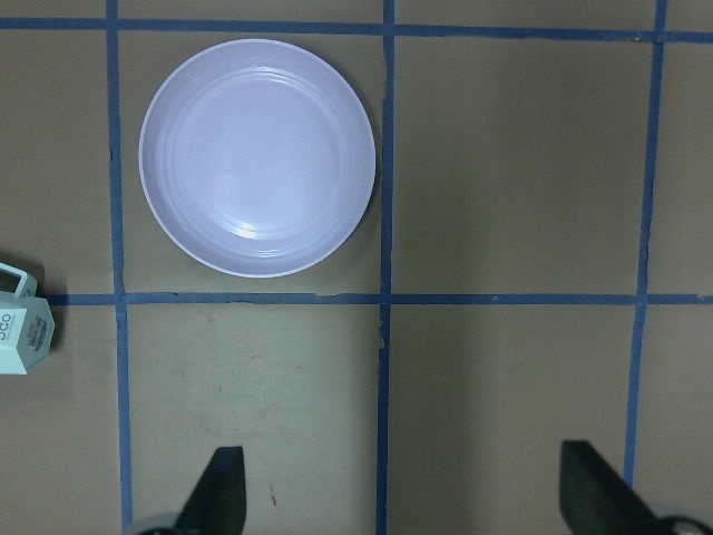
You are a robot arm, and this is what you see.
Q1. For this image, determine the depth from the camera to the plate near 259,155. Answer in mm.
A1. Approx. 456 millimeters.

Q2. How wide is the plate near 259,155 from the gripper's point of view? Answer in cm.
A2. Approx. 20.0 centimeters.

